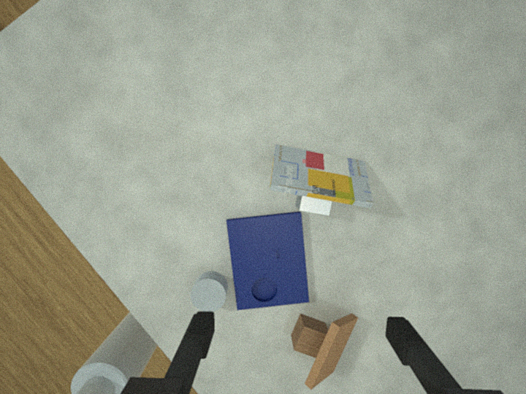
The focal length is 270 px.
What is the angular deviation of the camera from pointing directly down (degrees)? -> Roughly 6 deg
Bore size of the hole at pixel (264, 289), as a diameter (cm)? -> Roughly 4.0cm
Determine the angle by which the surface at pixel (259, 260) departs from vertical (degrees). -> Roughly 90 deg
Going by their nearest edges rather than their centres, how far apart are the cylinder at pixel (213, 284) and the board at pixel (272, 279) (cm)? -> Roughly 1.1cm
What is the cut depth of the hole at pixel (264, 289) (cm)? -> Roughly 1.0cm
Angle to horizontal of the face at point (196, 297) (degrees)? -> Roughly 0 deg
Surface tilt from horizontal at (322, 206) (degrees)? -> Roughly 0 deg
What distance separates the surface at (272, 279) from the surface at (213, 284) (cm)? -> Roughly 8.9cm
